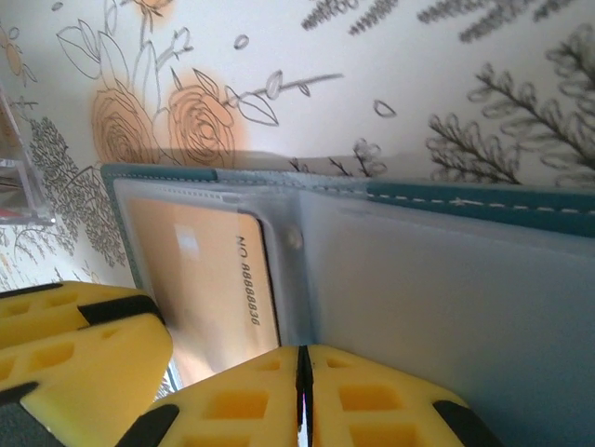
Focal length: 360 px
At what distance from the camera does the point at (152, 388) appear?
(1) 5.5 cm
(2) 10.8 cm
2
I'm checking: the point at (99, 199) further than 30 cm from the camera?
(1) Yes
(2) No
2
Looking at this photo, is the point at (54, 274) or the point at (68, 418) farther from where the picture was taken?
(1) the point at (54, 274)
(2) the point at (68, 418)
1
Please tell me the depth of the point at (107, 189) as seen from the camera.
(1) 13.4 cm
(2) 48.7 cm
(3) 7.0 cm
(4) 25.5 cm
1
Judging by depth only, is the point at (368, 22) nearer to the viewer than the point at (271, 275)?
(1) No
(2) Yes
2
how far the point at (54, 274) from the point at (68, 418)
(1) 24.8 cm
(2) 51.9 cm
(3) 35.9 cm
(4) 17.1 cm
4
